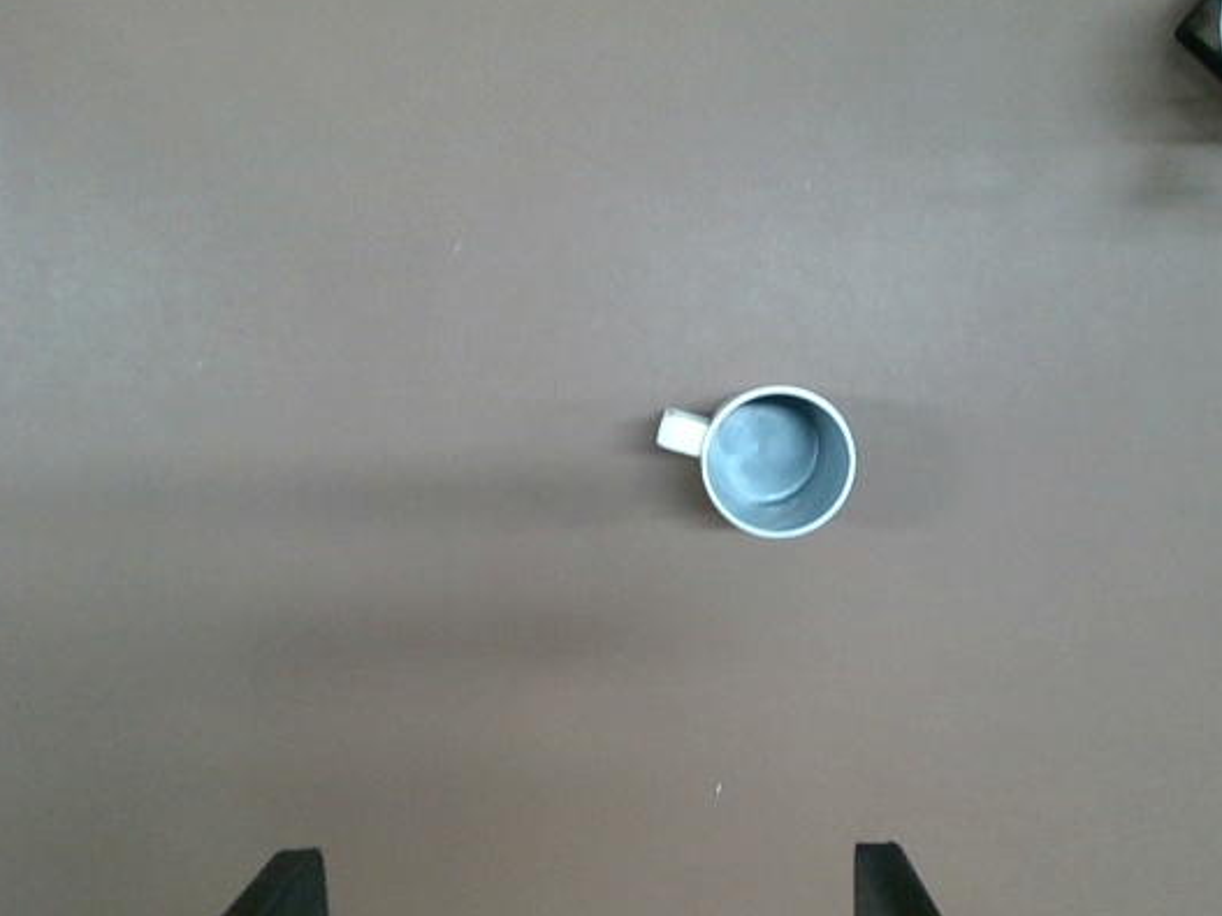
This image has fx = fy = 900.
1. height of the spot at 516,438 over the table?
It's 0.0 in up.
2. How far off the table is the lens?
It's 22.6 in up.
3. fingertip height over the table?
The drop is 16.8 in.
